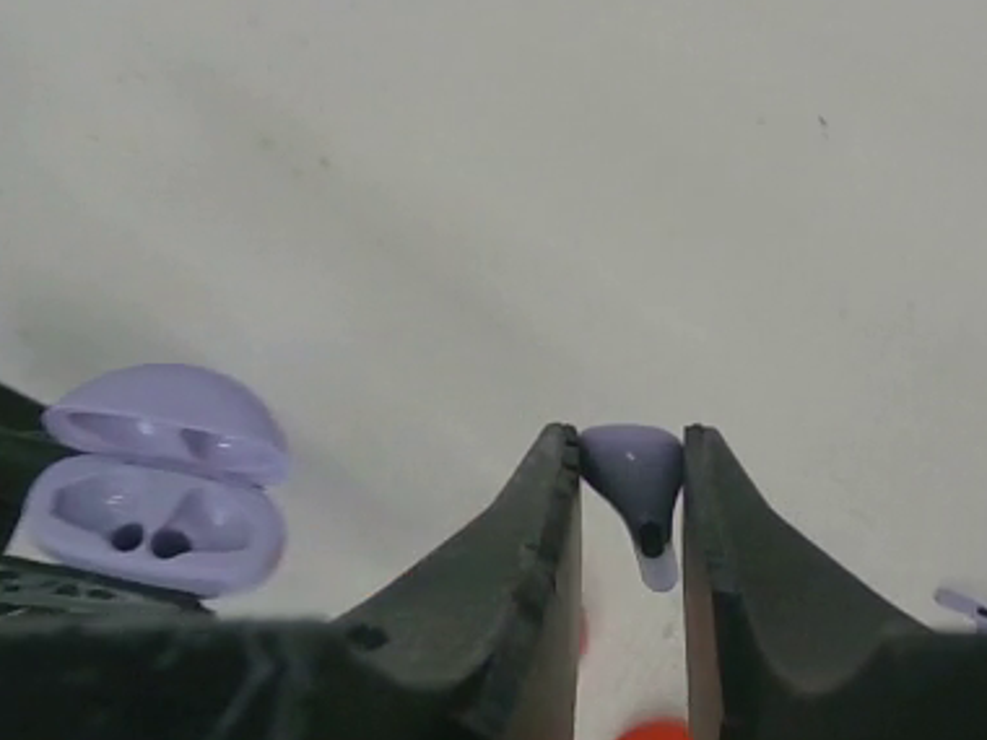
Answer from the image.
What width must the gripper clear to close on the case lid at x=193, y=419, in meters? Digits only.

0.020

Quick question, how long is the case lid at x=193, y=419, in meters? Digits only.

0.041

